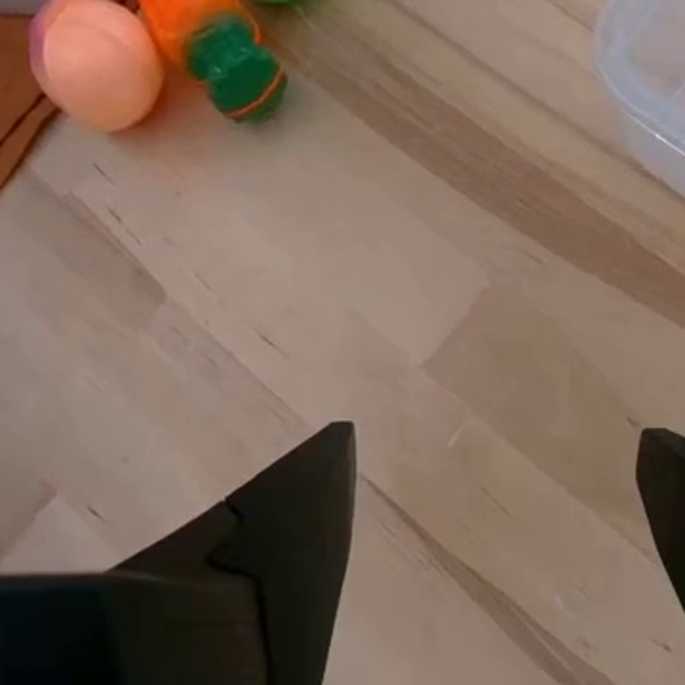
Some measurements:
Operator: Should you shift left or right to be lined up with the peach-coloured toy ball @ (x=94, y=65)?
Robot: I'm going with left.
Operator: how far till the fingertips are even with the peach-coloured toy ball @ (x=94, y=65)
In centimetres, please.
Robot: 17 cm from the fingertips.
Operator: Looking through the gripper camera, what's the vertical distance between the gripper's aim line and the peach-coloured toy ball @ (x=94, y=65), in centimetres?
Robot: It's 8 cm up.
